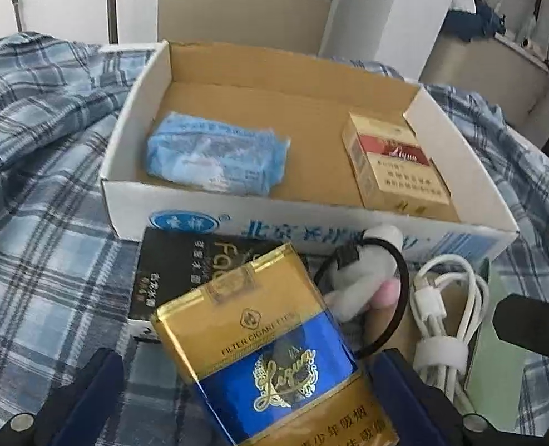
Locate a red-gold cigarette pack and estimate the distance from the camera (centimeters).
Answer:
(396, 174), 21.2 centimeters

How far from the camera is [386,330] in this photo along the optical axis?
124 mm

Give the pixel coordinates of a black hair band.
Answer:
(360,277)

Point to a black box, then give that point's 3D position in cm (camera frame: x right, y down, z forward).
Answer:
(182, 271), at (-3.7, 1.9, 13.3)

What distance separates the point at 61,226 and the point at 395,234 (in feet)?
0.564

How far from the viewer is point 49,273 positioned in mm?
143

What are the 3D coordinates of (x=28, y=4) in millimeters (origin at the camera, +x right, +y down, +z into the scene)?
(-1044, -1017, 985)

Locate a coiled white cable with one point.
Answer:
(444, 321)

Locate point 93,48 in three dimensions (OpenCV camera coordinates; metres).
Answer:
(-0.199, -0.206, 0.313)

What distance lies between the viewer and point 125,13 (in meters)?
1.187

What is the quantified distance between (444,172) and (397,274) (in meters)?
0.162

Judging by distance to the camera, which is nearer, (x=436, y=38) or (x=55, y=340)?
(x=55, y=340)

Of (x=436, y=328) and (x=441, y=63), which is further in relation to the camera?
(x=441, y=63)

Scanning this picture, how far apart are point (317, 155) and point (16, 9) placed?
165.6 cm

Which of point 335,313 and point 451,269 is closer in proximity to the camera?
point 335,313

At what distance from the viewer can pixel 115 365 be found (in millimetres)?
90

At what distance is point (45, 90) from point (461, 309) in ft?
1.119

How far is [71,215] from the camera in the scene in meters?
0.169

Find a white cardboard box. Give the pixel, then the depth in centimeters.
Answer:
(193,224), 15.3 centimeters

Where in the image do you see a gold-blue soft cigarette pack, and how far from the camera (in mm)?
(282,371), 104 mm

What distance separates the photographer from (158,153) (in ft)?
0.596

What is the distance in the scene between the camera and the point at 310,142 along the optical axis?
25.0cm

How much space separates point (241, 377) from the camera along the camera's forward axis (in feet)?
0.331
